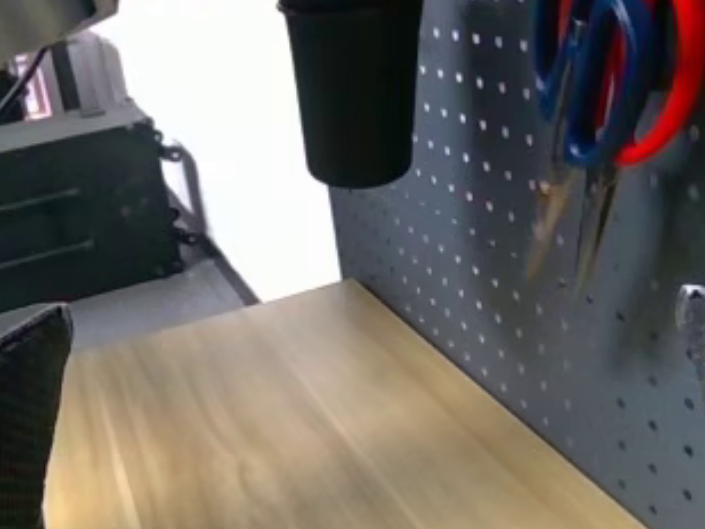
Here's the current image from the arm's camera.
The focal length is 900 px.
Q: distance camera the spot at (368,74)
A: About 44.1 centimeters
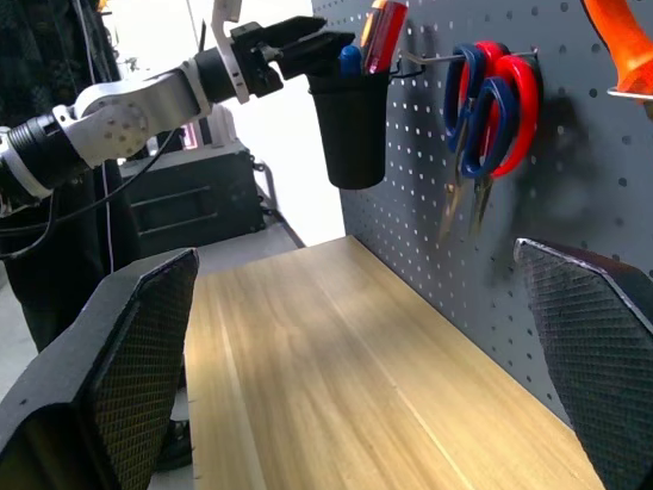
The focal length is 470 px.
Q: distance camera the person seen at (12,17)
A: About 78.7 centimeters
